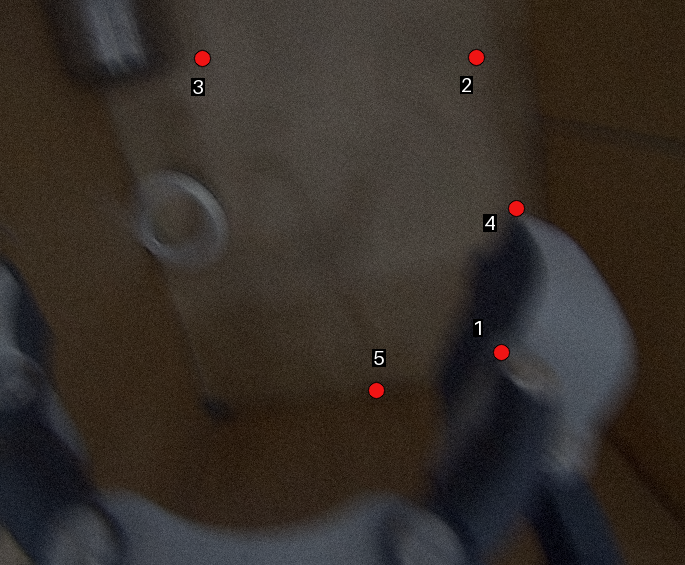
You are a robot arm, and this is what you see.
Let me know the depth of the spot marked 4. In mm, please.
254 mm

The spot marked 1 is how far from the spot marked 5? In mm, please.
218 mm

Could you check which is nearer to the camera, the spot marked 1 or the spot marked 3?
the spot marked 1

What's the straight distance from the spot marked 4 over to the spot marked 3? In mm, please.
182 mm

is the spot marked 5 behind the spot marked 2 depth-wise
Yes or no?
yes

